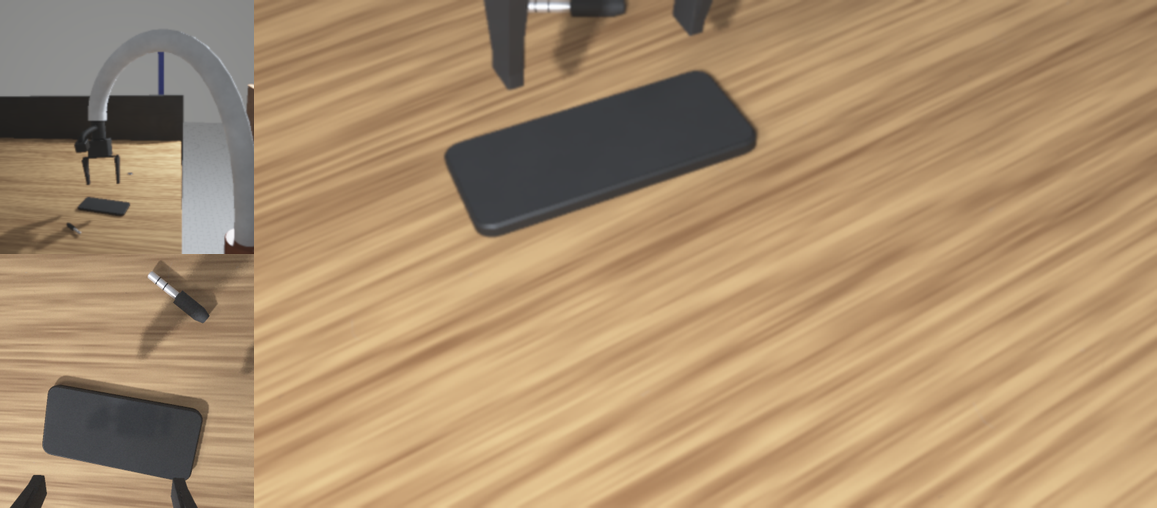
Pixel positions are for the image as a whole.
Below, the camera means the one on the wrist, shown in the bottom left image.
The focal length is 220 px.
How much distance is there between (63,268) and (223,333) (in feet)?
0.493

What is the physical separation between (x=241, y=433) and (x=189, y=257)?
157 millimetres

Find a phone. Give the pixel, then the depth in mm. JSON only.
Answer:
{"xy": [121, 432], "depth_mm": 196}

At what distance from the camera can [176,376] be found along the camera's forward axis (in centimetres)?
19.3

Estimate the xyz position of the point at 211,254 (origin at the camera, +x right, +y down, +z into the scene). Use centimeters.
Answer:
(6.9, -10.3, 17.8)

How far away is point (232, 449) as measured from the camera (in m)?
0.197

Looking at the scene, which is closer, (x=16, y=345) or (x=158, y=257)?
(x=158, y=257)

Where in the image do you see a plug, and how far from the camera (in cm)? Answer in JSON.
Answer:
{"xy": [181, 299], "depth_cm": 17.4}

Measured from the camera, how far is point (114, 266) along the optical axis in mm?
186

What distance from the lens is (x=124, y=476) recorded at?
209 millimetres

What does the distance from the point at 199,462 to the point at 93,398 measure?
0.114 m

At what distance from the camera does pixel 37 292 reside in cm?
19.5

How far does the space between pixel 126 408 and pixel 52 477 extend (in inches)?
4.23

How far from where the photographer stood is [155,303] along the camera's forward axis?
0.613 ft

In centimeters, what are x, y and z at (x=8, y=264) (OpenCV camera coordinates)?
(-10.7, -10.5, 19.4)

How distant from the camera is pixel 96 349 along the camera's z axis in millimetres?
196

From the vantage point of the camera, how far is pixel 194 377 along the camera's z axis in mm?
192
